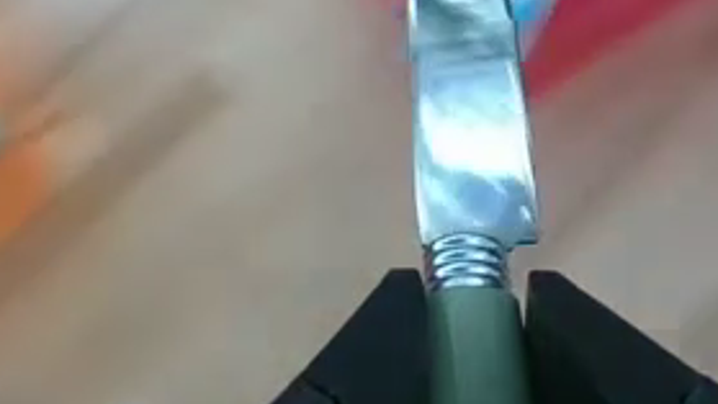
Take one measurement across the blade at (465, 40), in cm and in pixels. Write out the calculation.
Physical span ≈ 1.7 cm
Endpoints: (409, 43), (515, 39)
Span in pixels = √((515 - 409)² + (43 - 39)²) = 106 px
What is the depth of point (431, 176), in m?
0.118
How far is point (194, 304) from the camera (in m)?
0.333
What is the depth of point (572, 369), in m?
0.080
